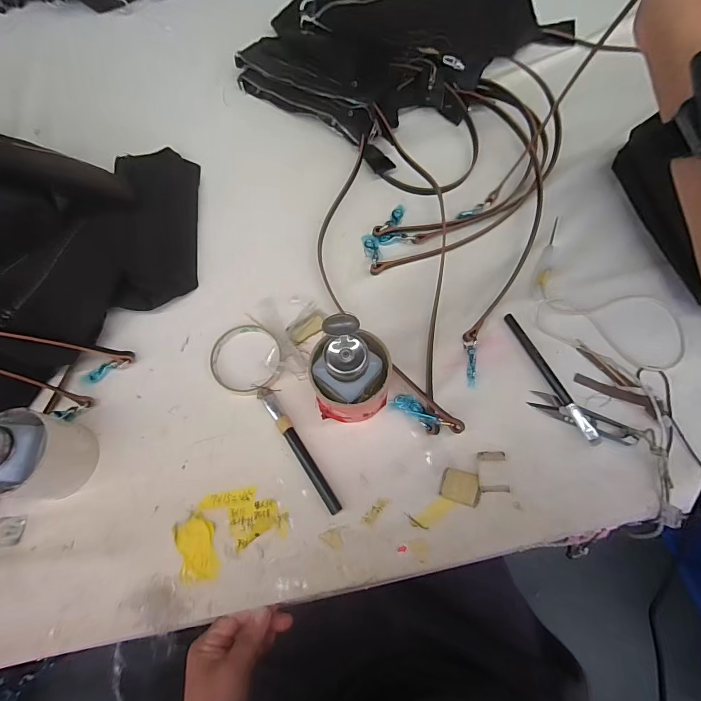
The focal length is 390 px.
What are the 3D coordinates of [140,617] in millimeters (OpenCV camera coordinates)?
(-193, 245, 350)

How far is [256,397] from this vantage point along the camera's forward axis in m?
0.426

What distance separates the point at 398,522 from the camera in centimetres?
38.3

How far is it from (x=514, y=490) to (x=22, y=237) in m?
0.600

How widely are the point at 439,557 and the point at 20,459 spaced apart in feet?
1.310

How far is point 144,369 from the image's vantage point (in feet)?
1.503

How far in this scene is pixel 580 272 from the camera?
46.1cm

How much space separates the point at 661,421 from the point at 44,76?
3.366 ft

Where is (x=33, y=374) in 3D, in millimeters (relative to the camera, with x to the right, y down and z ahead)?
(-369, 29, 448)

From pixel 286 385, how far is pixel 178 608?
0.236 metres

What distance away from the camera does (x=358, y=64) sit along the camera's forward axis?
549 mm

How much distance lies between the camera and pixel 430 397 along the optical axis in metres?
0.421

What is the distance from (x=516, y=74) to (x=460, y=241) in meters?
0.294

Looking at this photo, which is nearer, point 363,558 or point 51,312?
point 363,558

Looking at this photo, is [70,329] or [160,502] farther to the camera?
[70,329]

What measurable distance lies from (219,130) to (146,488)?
52.5 centimetres

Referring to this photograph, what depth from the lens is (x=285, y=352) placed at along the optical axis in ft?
1.484

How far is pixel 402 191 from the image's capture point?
53.4 cm

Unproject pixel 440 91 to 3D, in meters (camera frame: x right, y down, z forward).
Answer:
(0.127, -0.365, 0.556)

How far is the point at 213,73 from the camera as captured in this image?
0.630 m
